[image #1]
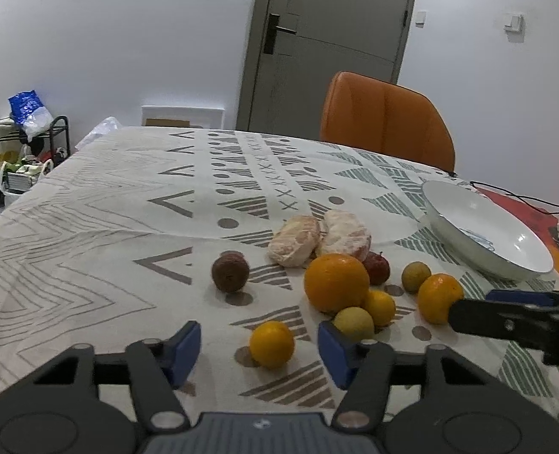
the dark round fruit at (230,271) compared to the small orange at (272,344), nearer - the small orange
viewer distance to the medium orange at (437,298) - 206 millimeters
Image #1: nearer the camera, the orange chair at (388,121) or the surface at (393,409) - the surface at (393,409)
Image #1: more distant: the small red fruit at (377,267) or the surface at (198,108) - the surface at (198,108)
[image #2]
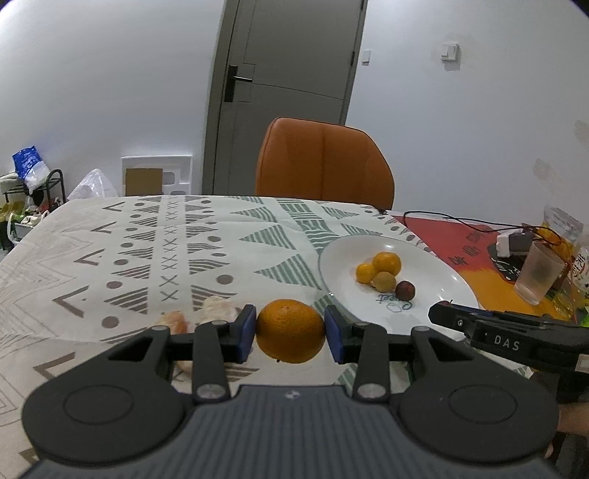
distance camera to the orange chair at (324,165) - 838 millimeters
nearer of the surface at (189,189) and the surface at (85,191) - the surface at (85,191)
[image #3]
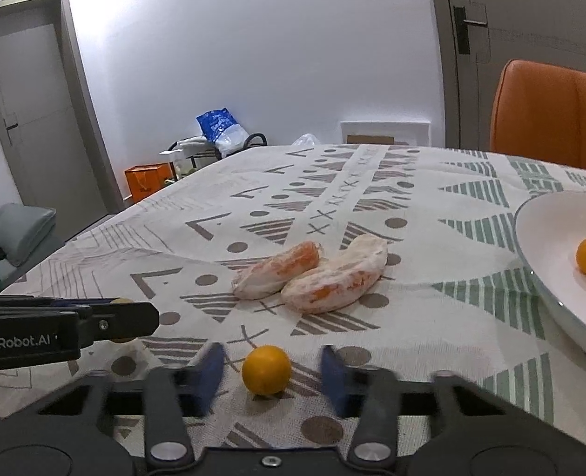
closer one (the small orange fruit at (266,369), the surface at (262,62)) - the small orange fruit at (266,369)
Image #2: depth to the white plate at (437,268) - 348 millimeters
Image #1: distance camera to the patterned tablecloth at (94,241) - 221 millimeters
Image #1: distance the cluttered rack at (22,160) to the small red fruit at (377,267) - 1813 millimeters
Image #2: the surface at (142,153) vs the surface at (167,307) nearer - the surface at (167,307)
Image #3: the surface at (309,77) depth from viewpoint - 1688 millimeters
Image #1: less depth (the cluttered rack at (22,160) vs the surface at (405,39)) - the cluttered rack at (22,160)
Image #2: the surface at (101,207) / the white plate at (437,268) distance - 565 millimeters
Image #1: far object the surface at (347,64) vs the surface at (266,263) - the surface at (347,64)
